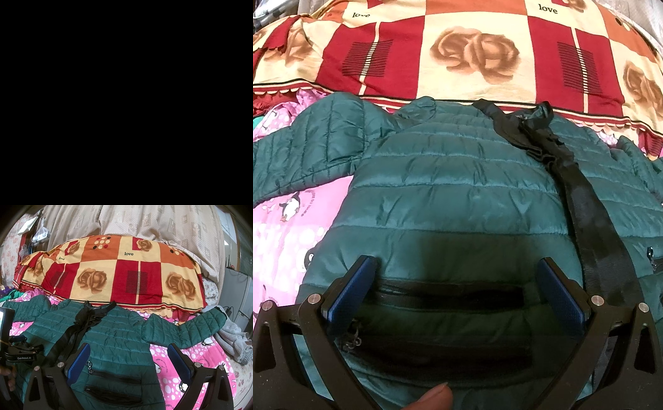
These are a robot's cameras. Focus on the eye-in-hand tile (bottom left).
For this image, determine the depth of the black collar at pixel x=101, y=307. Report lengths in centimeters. Depth: 48.9 cm.
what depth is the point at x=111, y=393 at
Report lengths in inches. About 5.6 in.
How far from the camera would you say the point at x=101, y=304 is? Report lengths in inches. 20.4 in.
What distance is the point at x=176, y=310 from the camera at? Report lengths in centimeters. Approximately 48.5 cm.
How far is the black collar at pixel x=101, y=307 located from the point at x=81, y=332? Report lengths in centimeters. 23.8 cm or so.
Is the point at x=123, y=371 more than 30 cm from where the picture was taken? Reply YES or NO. NO
